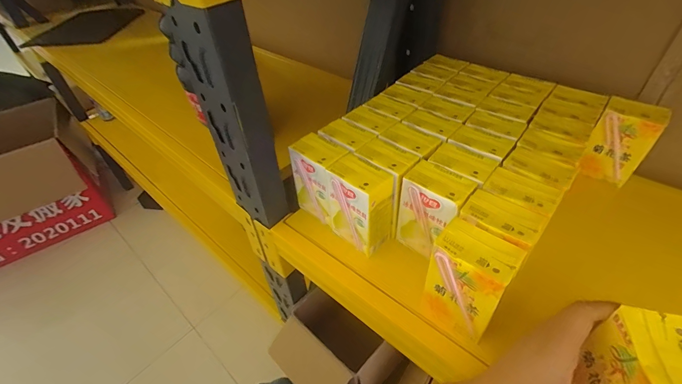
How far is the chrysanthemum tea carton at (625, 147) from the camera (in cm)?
44.2
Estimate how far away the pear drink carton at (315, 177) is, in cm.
41.2
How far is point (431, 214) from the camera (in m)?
0.338
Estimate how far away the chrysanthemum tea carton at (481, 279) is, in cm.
30.2
